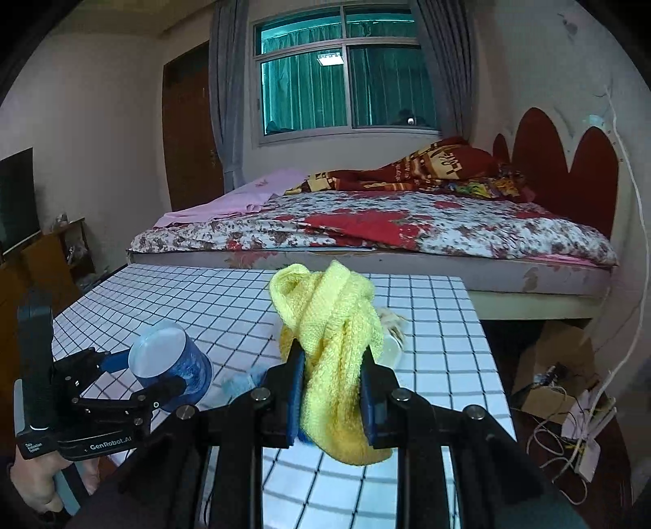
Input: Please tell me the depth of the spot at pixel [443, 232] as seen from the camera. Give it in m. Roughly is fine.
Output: 0.58
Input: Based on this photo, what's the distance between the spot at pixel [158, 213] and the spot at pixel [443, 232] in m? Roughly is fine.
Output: 3.01
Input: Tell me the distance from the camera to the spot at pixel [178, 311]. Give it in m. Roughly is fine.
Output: 0.48
